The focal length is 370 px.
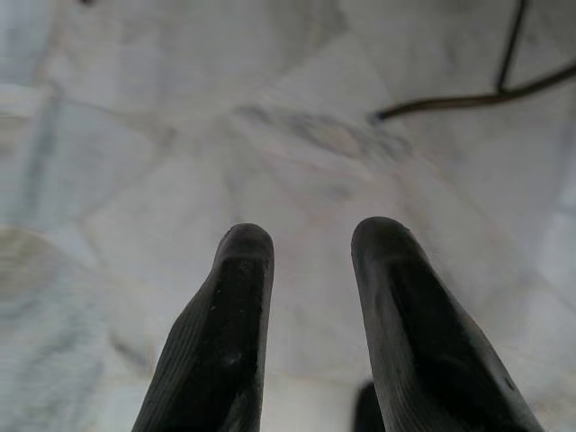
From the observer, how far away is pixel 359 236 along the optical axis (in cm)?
10.3

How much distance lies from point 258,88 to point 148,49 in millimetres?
311

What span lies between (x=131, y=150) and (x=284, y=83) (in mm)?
383

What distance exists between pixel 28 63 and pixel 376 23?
2.909 ft

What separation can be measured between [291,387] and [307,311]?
133mm

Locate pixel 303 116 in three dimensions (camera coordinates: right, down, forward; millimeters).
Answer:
(34, -214, 812)

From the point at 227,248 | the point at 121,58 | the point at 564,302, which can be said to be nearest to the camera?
the point at 227,248

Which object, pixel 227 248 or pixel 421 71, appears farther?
pixel 421 71

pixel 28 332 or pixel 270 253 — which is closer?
pixel 270 253

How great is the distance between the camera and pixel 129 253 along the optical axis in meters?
0.769

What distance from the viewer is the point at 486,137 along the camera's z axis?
0.803 meters

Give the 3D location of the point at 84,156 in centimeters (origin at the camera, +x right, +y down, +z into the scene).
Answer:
(-47.4, -12.9, 83.9)

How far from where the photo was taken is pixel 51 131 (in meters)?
0.867

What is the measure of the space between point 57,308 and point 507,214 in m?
0.975

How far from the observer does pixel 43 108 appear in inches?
35.00

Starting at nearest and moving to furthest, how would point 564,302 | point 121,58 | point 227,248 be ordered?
point 227,248, point 564,302, point 121,58

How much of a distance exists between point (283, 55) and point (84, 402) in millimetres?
833

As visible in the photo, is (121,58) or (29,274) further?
(121,58)

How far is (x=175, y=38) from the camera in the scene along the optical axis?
902mm

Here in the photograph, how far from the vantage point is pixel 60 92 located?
89.6 centimetres

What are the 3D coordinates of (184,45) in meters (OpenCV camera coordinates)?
(-0.255, -0.410, 0.892)

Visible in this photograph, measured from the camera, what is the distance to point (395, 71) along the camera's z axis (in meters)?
0.826

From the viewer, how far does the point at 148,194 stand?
2.621ft
